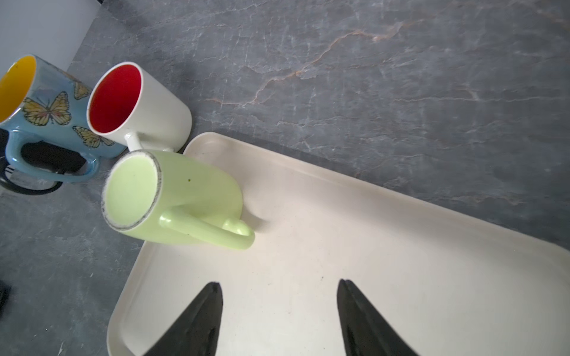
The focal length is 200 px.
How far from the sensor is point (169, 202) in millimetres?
144

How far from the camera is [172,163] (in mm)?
155

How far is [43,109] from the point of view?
0.721 ft

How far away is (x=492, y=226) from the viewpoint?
0.156 metres

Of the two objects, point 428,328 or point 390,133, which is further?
point 390,133

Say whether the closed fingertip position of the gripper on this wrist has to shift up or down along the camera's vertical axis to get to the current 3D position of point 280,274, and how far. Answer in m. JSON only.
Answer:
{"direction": "down", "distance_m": 0.042}

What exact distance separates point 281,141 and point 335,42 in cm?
13.6

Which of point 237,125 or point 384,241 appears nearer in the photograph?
point 384,241

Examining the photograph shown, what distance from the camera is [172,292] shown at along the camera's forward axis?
0.234 m

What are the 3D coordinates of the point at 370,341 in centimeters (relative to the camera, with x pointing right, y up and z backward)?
(3.0, -4.9, -6.4)

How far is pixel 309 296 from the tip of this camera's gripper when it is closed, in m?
0.114

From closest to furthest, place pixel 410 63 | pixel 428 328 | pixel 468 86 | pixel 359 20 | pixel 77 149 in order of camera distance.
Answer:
pixel 428 328, pixel 468 86, pixel 410 63, pixel 359 20, pixel 77 149

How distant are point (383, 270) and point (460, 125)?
0.481 ft

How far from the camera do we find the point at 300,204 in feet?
0.700

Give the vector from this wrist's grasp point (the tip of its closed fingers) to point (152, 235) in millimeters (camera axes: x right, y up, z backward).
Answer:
(-97, 9, -56)

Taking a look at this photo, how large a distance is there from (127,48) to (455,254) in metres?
0.570

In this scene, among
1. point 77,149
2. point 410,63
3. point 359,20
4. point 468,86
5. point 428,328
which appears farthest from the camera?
point 77,149

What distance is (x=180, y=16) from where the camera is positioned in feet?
1.170

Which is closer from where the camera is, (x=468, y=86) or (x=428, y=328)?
(x=428, y=328)

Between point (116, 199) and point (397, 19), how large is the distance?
33.3 centimetres

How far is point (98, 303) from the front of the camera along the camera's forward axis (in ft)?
0.866

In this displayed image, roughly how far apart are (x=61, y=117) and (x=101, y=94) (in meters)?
0.052

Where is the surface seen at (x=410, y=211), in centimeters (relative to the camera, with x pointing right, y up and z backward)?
(11.9, -2.9, -17.9)

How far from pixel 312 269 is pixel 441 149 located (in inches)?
6.41

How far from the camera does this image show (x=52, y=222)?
0.329 meters

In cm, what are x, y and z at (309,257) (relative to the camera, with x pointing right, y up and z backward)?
(3.0, -7.5, -19.8)

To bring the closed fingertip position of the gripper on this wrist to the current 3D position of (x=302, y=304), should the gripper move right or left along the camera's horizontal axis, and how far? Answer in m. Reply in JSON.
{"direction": "right", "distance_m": 0.022}
